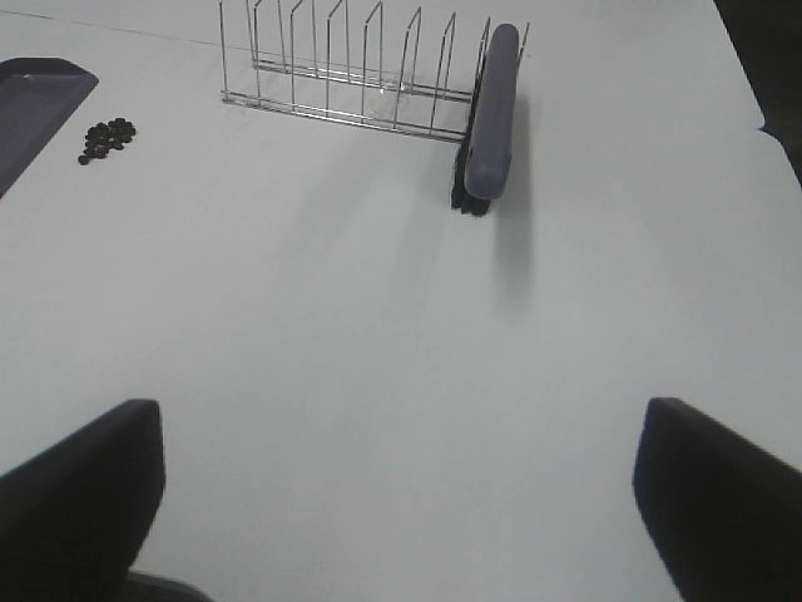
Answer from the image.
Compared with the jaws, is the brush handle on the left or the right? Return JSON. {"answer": "right"}
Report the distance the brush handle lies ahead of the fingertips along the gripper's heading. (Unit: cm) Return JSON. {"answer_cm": 31}
